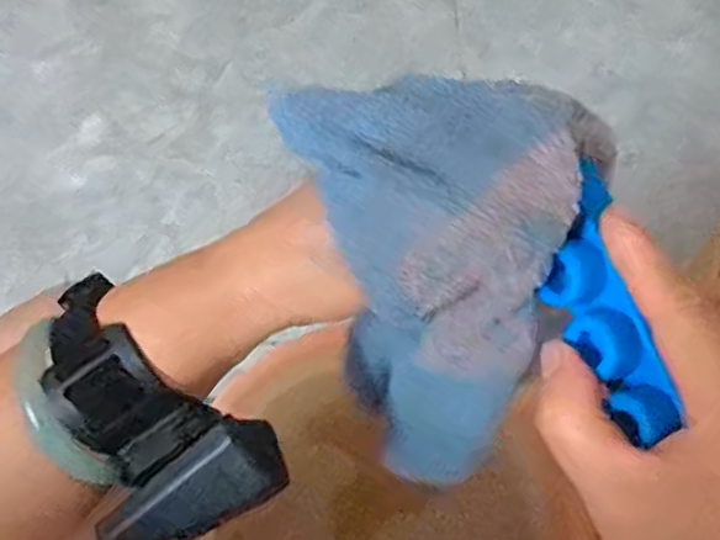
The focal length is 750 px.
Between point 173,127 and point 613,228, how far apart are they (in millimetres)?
744

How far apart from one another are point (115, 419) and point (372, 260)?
0.111m

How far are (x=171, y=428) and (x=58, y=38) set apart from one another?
78.4cm

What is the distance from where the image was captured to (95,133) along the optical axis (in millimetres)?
885

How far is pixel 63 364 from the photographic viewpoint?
0.855ft

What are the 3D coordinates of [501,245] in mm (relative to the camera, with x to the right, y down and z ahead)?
(45, -8, 238)

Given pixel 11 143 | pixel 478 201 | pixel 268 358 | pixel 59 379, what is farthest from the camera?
pixel 11 143

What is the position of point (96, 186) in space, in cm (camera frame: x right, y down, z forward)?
(-31.2, -9.9, 88.8)

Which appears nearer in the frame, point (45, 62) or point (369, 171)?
point (369, 171)

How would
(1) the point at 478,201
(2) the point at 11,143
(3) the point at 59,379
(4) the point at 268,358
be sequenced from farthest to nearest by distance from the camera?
(2) the point at 11,143 → (4) the point at 268,358 → (3) the point at 59,379 → (1) the point at 478,201

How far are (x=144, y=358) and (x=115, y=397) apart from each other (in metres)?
0.018

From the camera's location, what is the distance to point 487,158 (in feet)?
0.806

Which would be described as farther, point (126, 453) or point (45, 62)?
point (45, 62)

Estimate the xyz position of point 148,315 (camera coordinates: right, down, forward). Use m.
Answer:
(-0.074, 0.016, 0.263)

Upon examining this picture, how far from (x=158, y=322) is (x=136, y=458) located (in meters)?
0.053

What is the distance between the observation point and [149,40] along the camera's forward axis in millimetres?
934

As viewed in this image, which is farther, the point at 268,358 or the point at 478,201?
the point at 268,358

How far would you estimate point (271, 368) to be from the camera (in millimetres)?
673

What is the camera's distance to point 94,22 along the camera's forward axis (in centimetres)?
92.4

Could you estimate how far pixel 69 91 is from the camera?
88.9cm

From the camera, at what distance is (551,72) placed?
0.935m

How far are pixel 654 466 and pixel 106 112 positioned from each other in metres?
0.812

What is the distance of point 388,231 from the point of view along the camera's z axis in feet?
0.785
